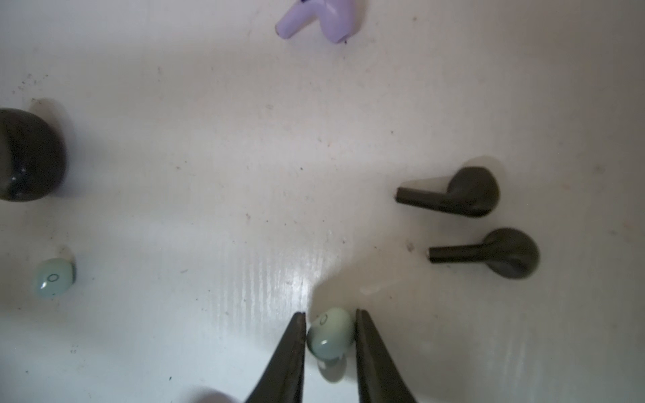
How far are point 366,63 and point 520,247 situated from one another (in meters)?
0.081

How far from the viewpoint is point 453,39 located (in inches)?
3.18

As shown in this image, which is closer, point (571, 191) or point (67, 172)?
point (571, 191)

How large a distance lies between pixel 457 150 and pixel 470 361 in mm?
77

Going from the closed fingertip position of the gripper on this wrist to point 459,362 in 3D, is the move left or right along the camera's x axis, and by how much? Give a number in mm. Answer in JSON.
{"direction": "right", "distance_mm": 52}

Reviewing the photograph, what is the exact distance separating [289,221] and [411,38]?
0.083 m

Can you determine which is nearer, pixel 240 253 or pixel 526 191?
pixel 526 191

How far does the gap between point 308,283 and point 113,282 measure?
119 millimetres

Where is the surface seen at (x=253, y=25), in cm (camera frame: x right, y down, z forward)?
(-3.4, -6.9, 9.8)

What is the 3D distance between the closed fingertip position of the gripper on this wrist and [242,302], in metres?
0.045

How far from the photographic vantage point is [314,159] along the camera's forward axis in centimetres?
9.5

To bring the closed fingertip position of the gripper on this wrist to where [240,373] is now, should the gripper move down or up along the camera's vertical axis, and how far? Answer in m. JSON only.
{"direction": "down", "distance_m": 0.034}

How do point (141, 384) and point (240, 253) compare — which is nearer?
point (240, 253)

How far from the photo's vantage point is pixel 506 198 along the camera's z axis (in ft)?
0.266

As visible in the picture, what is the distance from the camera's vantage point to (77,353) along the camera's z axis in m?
0.143

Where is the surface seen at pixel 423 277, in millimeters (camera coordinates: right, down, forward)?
(37, 31, 91)

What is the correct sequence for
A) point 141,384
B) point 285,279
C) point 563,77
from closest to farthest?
point 563,77 < point 285,279 < point 141,384

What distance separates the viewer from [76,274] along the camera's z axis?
13.7 cm

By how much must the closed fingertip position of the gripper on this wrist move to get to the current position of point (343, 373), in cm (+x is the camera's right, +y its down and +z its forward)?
(0.6, 2.2, 0.4)

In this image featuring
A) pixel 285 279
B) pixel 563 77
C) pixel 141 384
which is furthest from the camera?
pixel 141 384

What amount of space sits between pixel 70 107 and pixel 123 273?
93 millimetres

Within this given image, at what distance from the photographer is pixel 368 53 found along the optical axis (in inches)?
3.44

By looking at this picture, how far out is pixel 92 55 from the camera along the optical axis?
0.400 ft

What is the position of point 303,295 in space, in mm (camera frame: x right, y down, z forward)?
(-12, 43, 103)

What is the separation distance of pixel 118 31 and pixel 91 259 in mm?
120

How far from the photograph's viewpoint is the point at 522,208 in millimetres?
80

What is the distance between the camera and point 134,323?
0.419 ft
